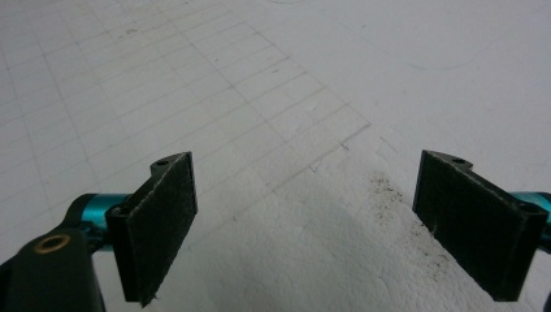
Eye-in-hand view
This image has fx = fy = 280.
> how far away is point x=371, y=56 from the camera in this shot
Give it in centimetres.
20.1cm
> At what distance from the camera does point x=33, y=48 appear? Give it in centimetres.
21.6cm
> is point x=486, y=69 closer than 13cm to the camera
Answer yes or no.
No
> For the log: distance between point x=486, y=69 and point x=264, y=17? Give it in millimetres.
168mm
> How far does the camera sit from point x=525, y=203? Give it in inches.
2.5in
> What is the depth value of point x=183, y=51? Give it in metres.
0.209m
